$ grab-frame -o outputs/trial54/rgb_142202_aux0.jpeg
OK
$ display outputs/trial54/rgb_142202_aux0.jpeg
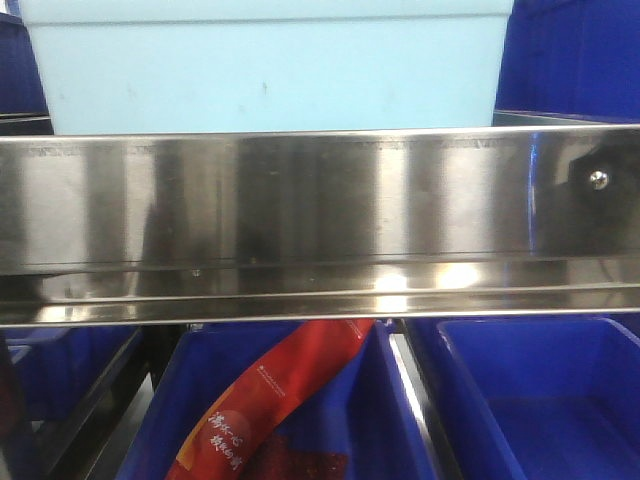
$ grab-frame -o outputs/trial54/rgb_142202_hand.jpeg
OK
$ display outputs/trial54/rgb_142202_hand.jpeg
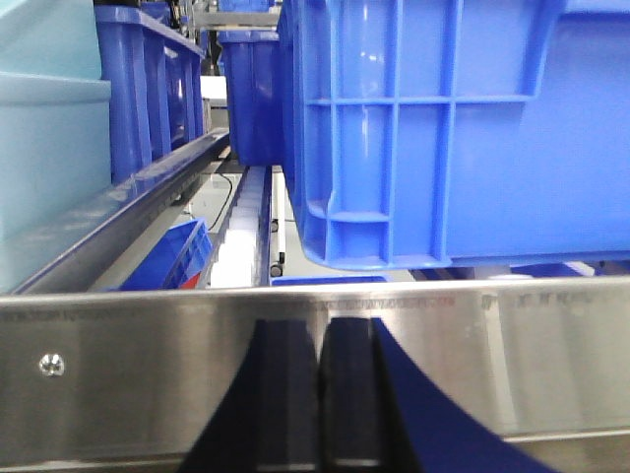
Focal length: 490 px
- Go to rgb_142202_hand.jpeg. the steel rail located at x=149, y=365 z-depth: 18.9 centimeters
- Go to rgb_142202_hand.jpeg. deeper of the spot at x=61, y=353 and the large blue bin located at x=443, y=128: The large blue bin located at x=443, y=128
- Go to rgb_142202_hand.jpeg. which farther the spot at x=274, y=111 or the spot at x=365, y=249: The spot at x=274, y=111
